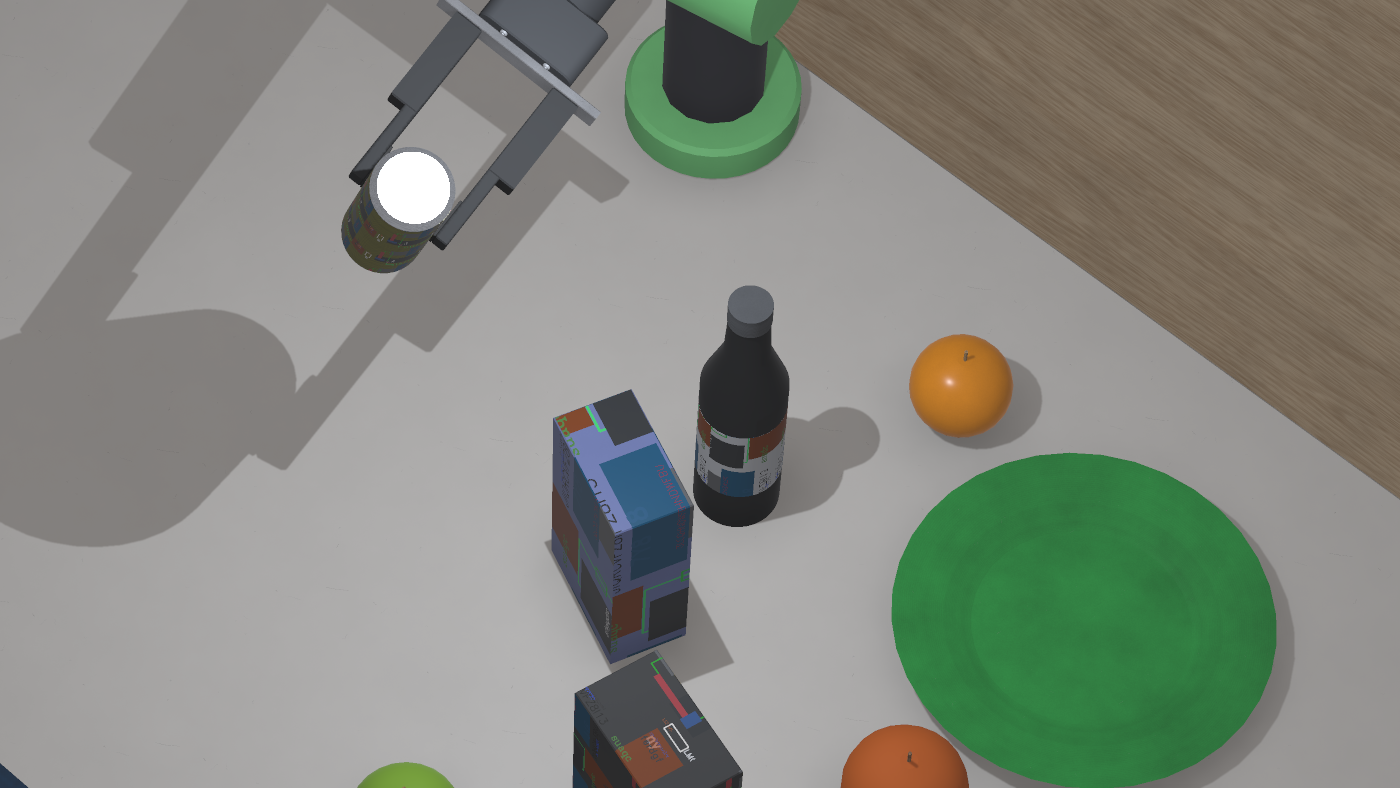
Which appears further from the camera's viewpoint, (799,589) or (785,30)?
(785,30)

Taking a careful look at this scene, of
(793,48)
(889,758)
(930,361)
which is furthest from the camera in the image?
(793,48)

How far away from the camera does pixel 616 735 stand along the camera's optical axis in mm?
2800

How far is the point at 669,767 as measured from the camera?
2789mm

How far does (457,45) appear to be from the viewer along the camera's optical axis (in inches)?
110.84

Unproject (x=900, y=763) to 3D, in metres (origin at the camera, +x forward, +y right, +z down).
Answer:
(2.910, 0.130, 0.239)

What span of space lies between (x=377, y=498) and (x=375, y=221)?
0.392 meters

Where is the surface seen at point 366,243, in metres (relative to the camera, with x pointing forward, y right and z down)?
(2.798, -0.208, -0.094)

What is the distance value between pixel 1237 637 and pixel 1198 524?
0.090m

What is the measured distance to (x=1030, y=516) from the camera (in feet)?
10.155

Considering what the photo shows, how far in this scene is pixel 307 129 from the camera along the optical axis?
10.699ft

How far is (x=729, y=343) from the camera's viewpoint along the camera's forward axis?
2.938 meters

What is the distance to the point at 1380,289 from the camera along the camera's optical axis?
410.6 cm

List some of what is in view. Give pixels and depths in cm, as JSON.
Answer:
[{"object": "plate", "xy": [1084, 620], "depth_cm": 305.7}, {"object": "can", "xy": [398, 209], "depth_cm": 272.9}]

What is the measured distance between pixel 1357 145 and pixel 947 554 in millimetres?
1253

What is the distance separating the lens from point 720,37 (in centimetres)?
314.8

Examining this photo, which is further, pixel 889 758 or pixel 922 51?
pixel 922 51
